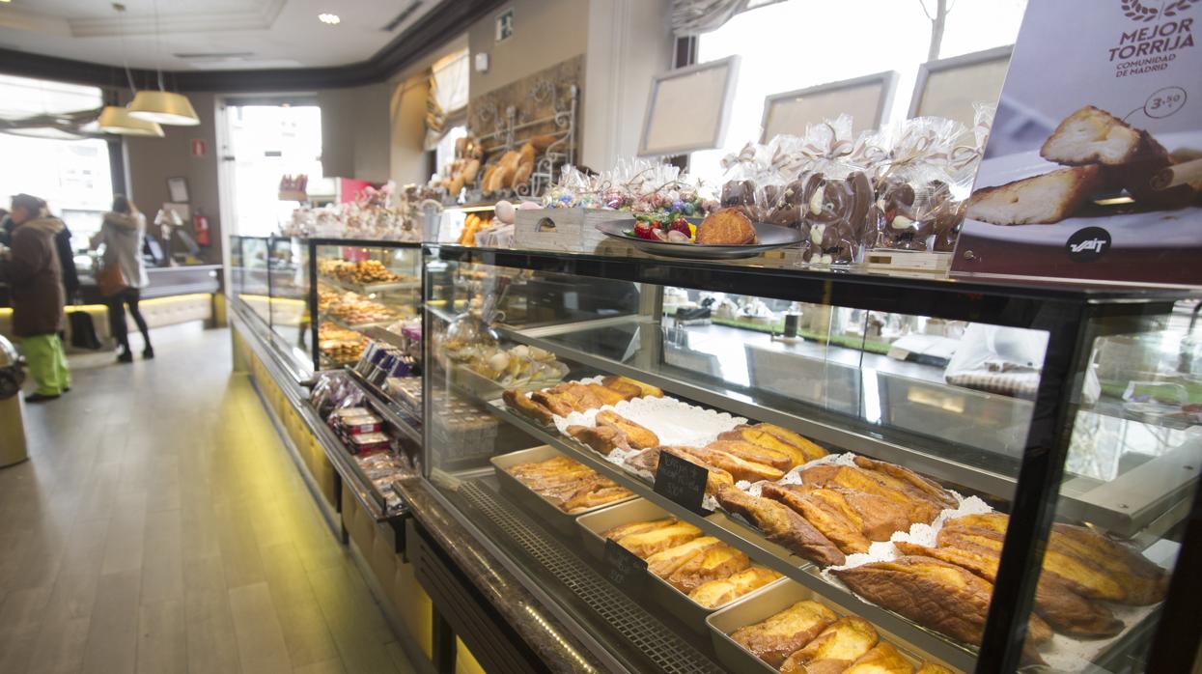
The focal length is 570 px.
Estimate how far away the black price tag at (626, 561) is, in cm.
138.0
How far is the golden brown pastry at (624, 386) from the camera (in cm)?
200.2
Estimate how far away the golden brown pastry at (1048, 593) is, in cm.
69.4
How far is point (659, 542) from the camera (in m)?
1.52
